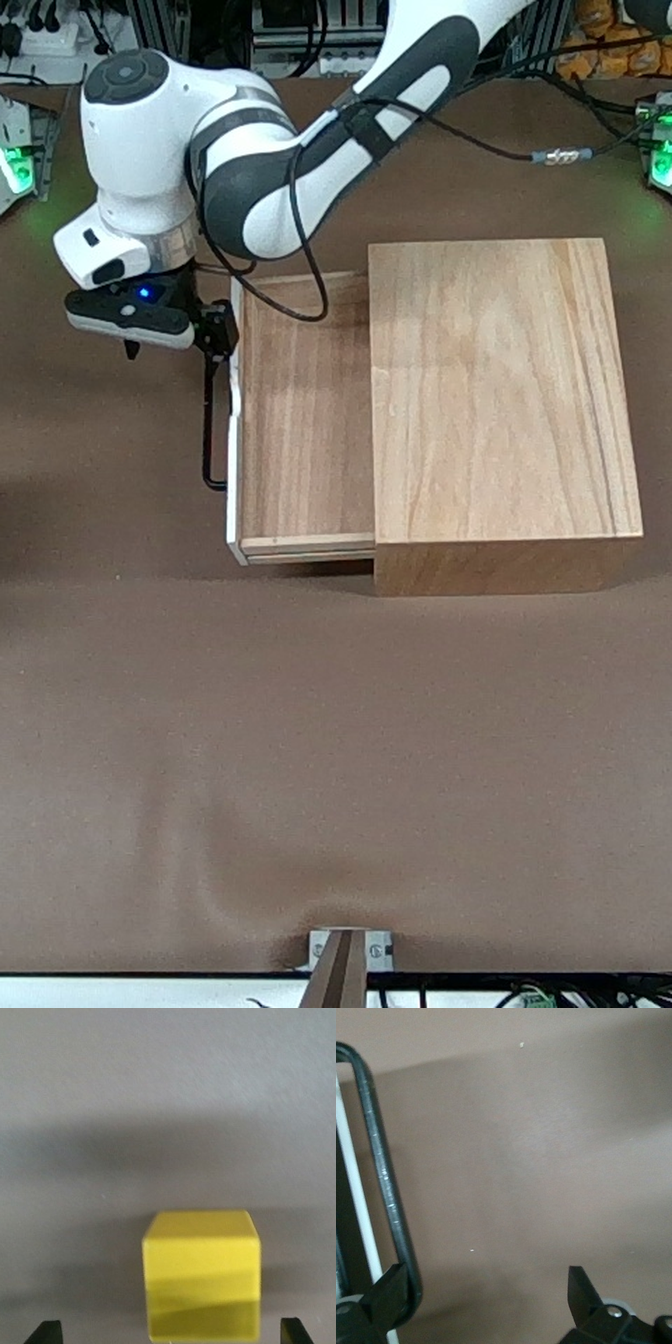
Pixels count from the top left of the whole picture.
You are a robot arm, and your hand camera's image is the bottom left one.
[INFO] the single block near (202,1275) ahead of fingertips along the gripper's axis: 0.6 centimetres.
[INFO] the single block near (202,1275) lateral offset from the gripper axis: Right 1.3 centimetres.
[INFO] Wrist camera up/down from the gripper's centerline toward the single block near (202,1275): Up.
